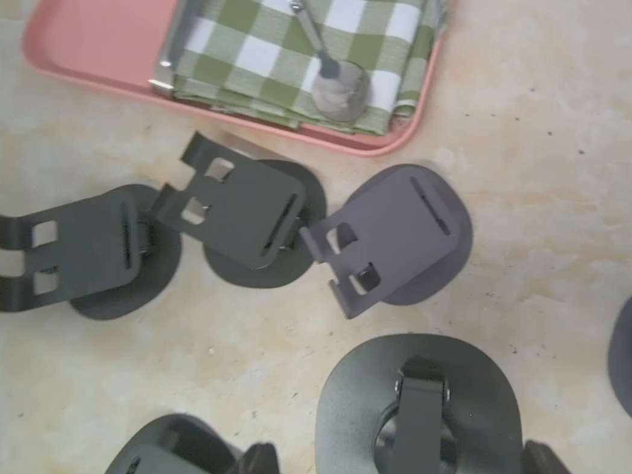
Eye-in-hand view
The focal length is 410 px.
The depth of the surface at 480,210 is 242 millimeters.
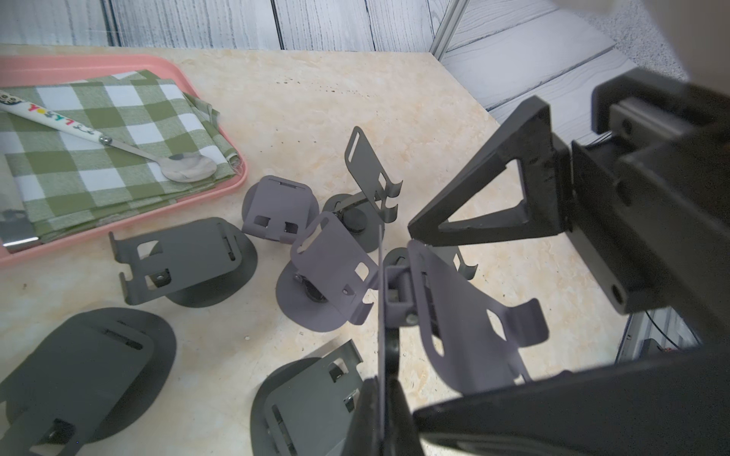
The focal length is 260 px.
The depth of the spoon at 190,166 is 257 millimeters.
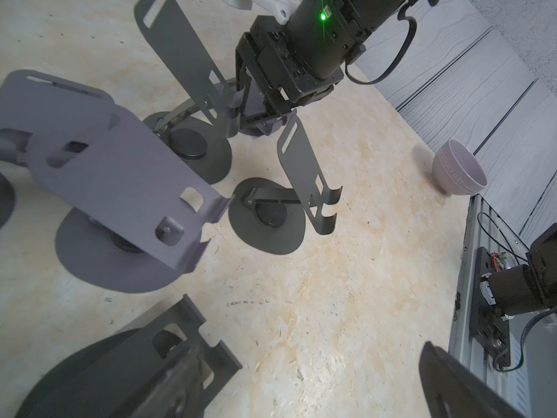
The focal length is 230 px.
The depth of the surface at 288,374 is 175 millimeters.
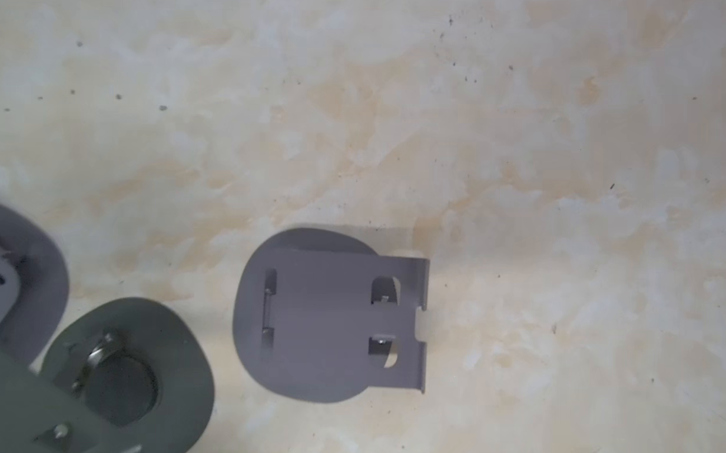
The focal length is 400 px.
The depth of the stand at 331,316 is 183 millimeters.
